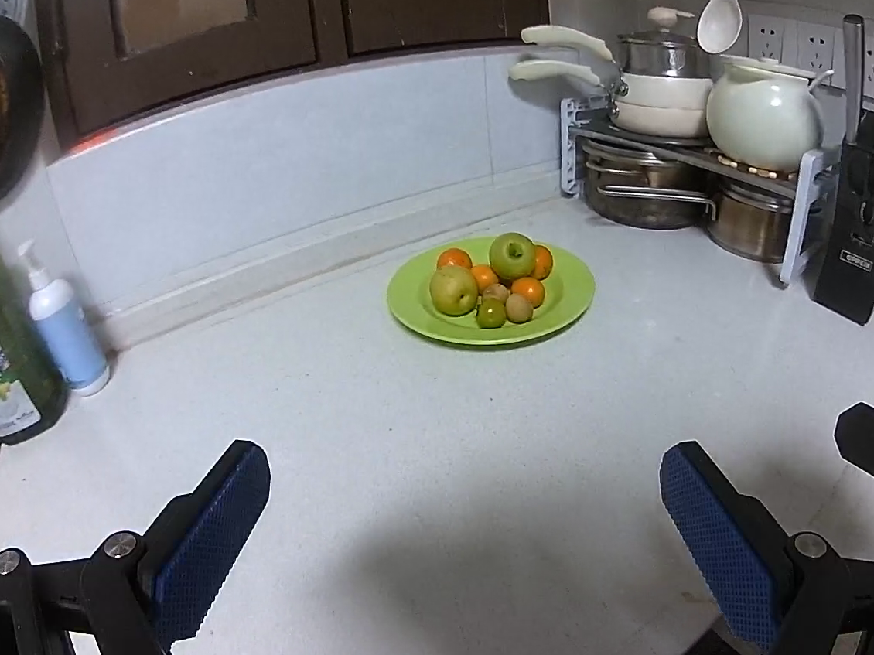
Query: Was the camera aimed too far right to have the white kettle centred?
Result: no
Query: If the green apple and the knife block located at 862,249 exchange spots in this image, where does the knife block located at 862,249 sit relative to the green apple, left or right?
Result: left
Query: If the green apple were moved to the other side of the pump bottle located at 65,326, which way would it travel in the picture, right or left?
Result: left
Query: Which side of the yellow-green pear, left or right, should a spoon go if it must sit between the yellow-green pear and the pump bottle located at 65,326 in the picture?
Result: left
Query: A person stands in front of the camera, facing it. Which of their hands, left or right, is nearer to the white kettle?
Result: left
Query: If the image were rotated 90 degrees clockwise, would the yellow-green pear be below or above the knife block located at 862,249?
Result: above
